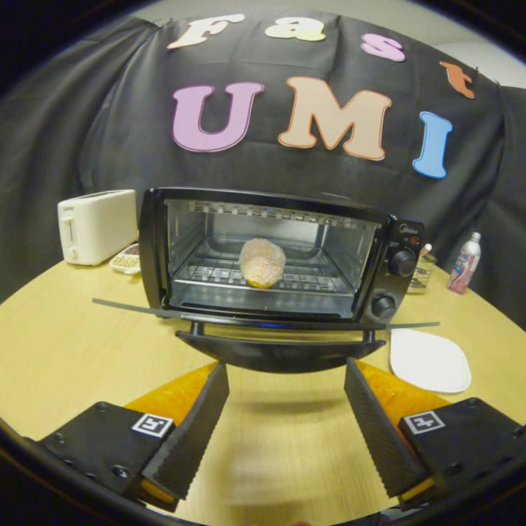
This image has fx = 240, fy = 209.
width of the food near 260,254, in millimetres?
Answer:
About 55 millimetres, judging by the image.
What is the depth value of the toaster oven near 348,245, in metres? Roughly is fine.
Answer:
0.36 metres from the camera.
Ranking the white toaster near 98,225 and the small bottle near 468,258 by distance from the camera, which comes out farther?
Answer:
That's the small bottle.
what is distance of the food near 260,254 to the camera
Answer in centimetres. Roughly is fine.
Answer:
The camera is 28 centimetres from the food near 260,254.
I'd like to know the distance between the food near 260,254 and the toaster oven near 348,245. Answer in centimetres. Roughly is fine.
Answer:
approx 15 centimetres
